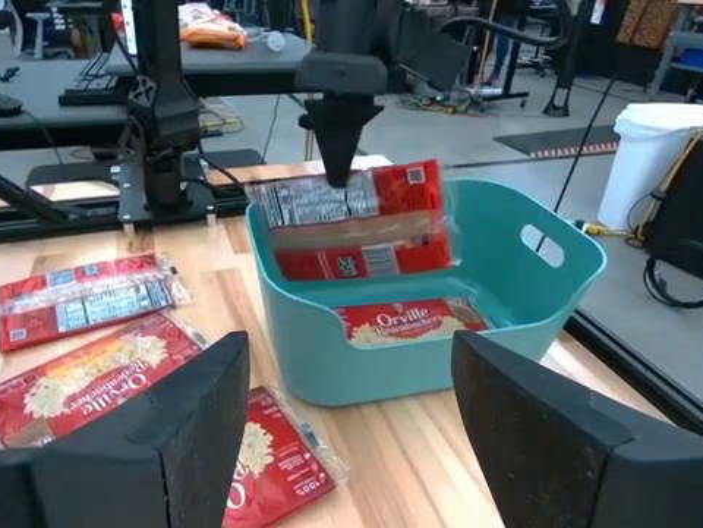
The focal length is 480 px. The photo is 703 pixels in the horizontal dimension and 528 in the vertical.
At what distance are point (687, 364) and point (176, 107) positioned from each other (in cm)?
186.9

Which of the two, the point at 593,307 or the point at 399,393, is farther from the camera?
the point at 593,307

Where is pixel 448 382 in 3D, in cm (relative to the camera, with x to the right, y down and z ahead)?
(8.0, 9.8, 40.1)

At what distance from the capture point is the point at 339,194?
16.31 inches

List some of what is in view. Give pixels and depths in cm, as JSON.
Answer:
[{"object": "basket", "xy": [432, 367], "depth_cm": 37.9}, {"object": "red popcorn bag", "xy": [352, 220], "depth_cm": 42.7}]

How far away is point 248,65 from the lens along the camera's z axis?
0.90 m

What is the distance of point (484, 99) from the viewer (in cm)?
435.5

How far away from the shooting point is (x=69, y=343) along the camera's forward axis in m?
0.42

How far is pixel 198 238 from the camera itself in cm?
60.2

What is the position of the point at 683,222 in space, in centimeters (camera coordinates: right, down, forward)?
(141.4, -17.8, 213.7)

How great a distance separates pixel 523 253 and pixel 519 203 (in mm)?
50

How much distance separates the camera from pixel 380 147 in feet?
10.98

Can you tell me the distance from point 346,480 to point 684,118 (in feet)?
8.30

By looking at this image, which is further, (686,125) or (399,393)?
(686,125)

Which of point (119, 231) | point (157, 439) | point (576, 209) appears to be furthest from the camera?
point (576, 209)

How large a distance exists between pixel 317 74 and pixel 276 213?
0.474ft

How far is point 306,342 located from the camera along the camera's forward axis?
33.9 cm

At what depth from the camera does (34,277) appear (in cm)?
48.1
